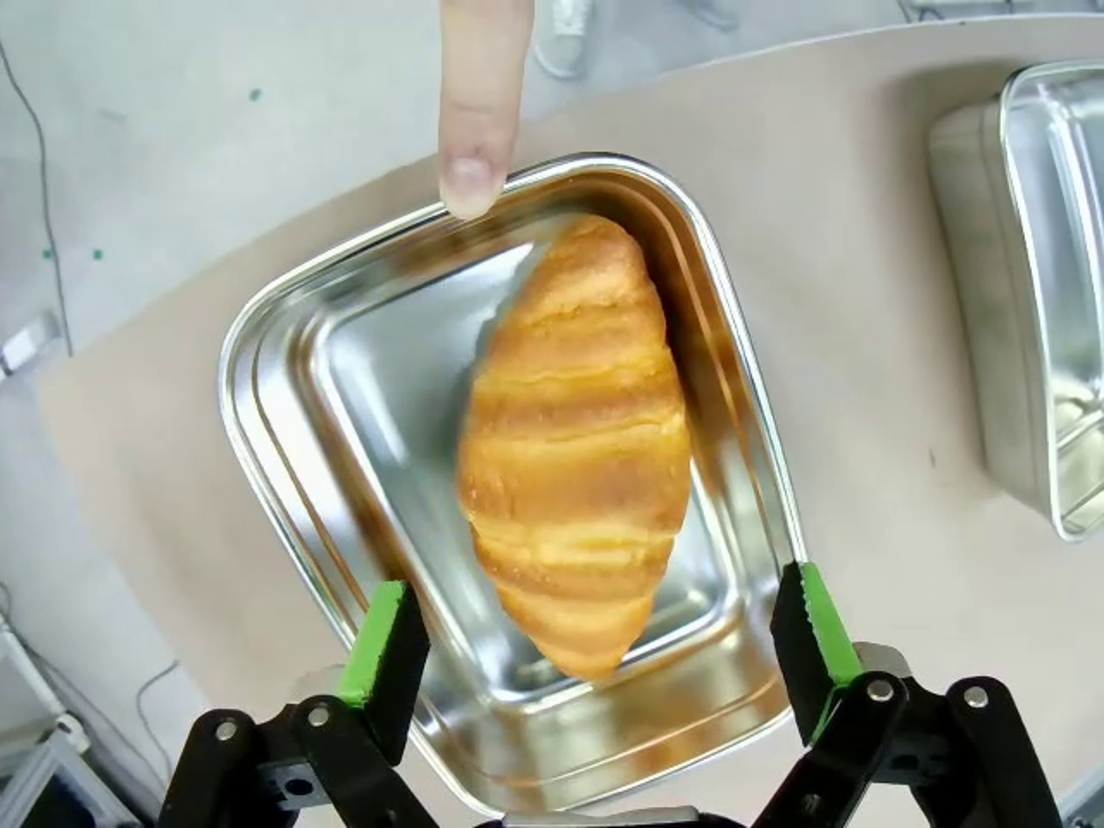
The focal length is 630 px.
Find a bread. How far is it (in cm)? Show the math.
Location: (575, 445)
Edge pixels: (465, 422), (691, 469)
Size in pixels = √((691 - 465)² + (469 - 422)²) = 231 px
Actual size ≈ 6.4 cm
Depth = focal length · actual size / size in pixels = 630 · 6.4 / 231 = 17.5 cm
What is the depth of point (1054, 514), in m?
0.18
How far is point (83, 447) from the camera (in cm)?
18.6
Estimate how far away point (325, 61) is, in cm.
91.0
